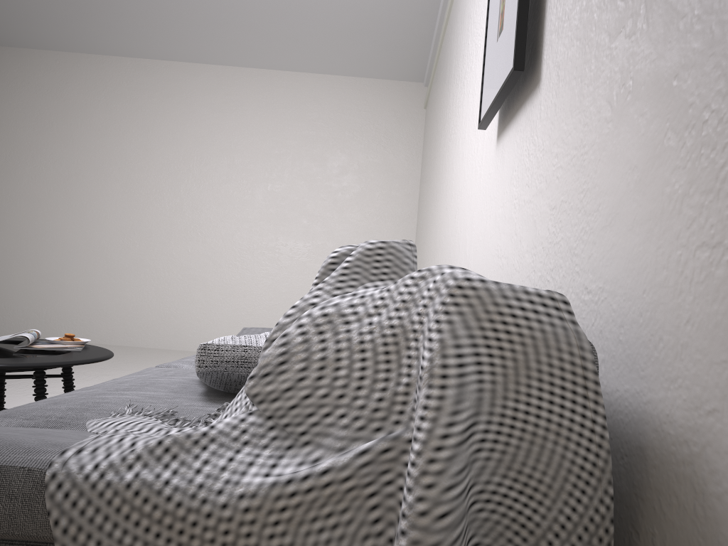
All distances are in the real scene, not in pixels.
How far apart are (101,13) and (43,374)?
5001 millimetres

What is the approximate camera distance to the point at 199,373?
1.48m

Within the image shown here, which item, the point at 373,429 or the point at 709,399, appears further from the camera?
the point at 373,429

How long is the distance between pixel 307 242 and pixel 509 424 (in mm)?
6352

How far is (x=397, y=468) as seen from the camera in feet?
2.45

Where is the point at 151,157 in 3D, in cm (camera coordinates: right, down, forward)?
(-265, -130, 702)

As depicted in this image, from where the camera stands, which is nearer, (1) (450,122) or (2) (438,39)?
(1) (450,122)

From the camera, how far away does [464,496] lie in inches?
27.7

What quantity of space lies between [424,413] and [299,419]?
202 millimetres

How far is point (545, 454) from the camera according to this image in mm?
769

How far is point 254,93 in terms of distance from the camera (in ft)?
23.2

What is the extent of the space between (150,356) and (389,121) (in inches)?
141

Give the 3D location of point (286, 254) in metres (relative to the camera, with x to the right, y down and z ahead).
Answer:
(-1.14, -0.22, 7.01)

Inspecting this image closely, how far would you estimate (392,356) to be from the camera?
2.67ft

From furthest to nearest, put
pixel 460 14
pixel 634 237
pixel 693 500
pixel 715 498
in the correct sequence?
pixel 460 14, pixel 634 237, pixel 693 500, pixel 715 498

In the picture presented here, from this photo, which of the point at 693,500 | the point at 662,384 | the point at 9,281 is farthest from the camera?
the point at 9,281

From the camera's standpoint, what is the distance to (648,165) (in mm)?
900

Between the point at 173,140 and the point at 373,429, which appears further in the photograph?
the point at 173,140

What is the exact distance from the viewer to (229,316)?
6.97 meters

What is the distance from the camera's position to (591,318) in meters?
1.09

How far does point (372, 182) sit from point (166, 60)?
8.82 feet

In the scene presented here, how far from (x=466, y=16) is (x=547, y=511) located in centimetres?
332

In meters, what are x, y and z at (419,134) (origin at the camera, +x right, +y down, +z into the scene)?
(0.34, -1.56, 7.09)
